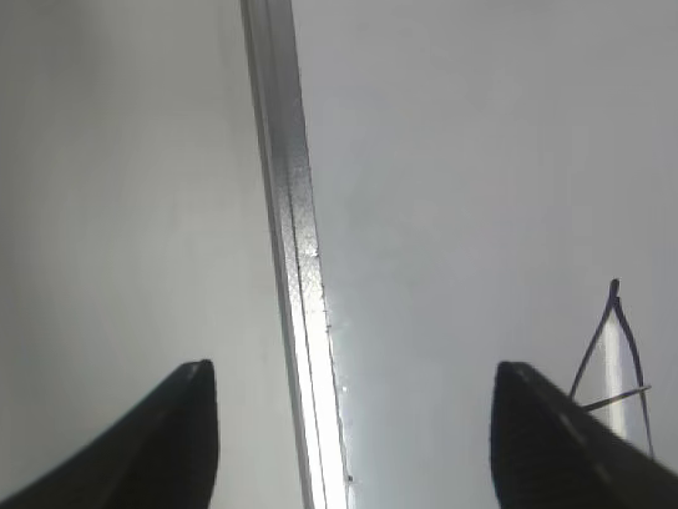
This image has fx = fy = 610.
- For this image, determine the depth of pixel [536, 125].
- 11.4 in
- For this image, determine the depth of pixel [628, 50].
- 11.6 in
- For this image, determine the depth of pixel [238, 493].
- 11.2 in
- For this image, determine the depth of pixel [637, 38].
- 11.6 in
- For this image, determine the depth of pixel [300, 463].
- 11.3 in
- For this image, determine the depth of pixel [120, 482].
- 3.1 in
